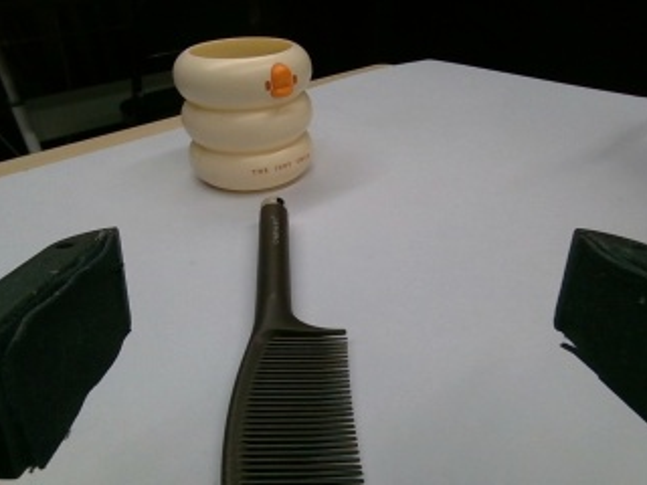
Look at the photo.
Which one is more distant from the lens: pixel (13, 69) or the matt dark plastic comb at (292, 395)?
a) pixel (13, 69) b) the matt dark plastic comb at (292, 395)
a
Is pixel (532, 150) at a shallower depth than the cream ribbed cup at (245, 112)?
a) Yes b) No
b
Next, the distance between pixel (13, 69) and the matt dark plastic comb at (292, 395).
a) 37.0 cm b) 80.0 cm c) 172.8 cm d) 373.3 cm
c
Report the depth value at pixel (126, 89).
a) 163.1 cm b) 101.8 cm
a
